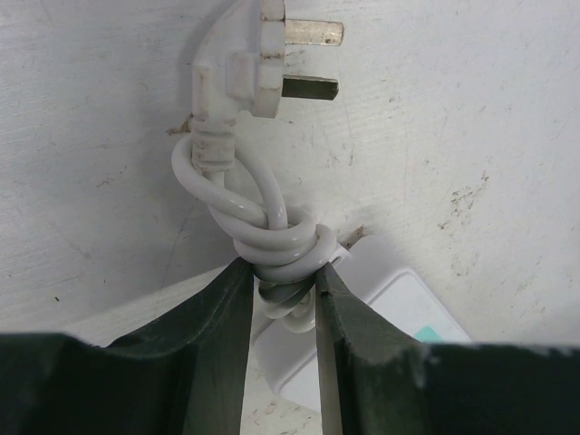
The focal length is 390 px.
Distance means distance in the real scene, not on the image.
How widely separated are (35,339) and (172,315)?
0.06 metres

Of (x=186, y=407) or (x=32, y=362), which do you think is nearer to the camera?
(x=32, y=362)

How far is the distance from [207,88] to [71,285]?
8.1 cm

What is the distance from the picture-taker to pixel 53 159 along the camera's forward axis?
113 mm

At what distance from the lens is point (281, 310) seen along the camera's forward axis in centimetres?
14.2

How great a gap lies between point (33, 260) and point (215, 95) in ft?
0.25

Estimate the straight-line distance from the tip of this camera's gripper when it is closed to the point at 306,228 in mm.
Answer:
25

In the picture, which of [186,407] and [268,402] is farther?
[268,402]

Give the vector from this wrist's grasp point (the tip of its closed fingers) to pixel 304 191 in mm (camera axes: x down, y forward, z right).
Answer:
(-29, 9, 8)

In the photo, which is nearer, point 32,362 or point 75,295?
point 32,362

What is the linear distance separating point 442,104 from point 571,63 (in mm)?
88

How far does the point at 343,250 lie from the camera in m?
0.17

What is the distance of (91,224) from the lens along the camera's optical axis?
0.413 feet

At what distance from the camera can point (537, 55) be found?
184mm

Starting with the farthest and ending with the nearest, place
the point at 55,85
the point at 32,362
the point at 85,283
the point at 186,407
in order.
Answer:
1. the point at 85,283
2. the point at 55,85
3. the point at 186,407
4. the point at 32,362

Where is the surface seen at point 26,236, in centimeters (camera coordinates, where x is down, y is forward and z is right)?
(0.6, 11.9, -7.9)

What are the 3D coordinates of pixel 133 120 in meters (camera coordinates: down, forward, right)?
(-0.029, 0.118, -0.047)

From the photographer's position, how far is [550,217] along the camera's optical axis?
0.26 meters

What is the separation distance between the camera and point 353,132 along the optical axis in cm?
15.6

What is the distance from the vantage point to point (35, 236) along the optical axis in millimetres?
120

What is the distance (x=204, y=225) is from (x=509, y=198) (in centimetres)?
18.1

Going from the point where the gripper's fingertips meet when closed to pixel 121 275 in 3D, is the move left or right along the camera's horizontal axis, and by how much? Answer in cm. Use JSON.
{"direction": "left", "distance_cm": 5.7}

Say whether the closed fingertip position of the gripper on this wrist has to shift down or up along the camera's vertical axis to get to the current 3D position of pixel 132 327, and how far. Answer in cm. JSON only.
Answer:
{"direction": "down", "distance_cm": 2.3}

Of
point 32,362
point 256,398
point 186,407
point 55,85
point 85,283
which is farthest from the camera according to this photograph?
point 256,398

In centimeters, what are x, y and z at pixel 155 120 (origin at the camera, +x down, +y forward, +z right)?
(-2.9, 12.1, -4.1)

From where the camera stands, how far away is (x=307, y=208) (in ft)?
0.53

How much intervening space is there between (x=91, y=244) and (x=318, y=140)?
0.09 meters
